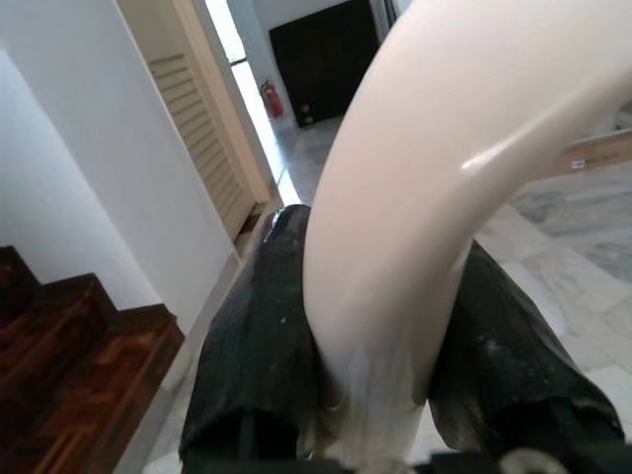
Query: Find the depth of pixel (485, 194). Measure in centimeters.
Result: The camera is 7 cm from pixel (485, 194).
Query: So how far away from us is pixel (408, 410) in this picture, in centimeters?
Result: That's 7 cm.
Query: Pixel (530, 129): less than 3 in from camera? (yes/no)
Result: Yes.
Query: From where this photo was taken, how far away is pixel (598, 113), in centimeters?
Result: Somewhere near 6 cm.
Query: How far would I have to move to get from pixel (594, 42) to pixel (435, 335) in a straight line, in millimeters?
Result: ~47 mm
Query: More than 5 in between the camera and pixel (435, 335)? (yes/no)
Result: No.
